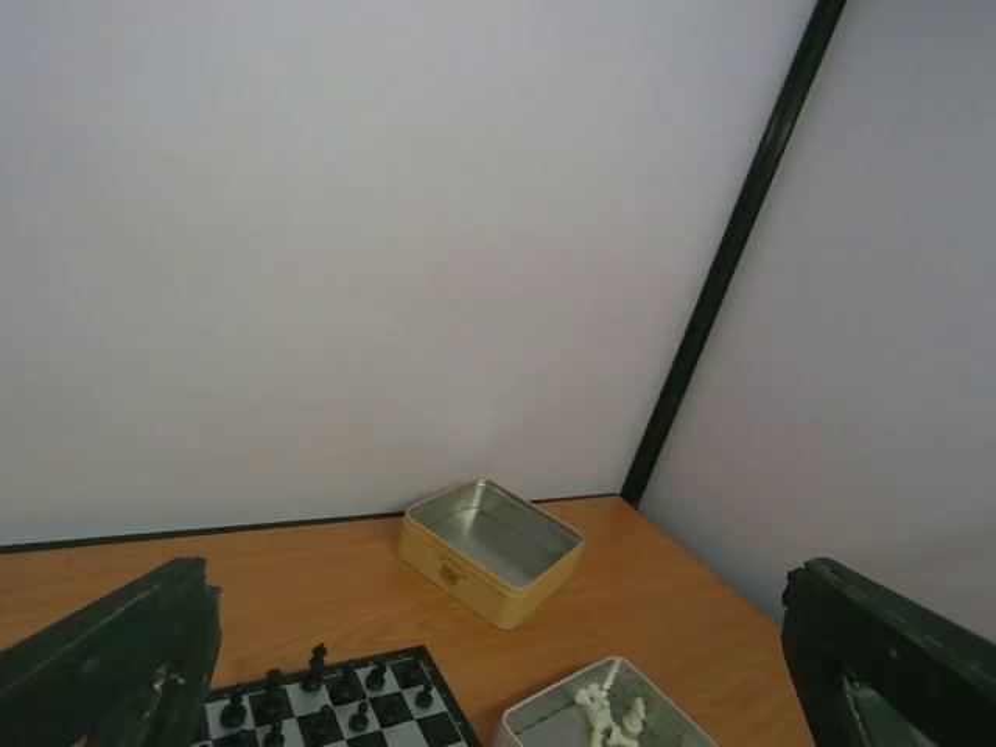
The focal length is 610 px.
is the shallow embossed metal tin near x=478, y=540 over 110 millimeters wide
yes

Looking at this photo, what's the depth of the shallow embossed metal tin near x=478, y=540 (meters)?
about 0.827 meters

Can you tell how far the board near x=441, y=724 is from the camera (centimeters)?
about 52.4 centimeters

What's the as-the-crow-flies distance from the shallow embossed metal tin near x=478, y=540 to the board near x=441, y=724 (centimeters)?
about 31.4 centimeters

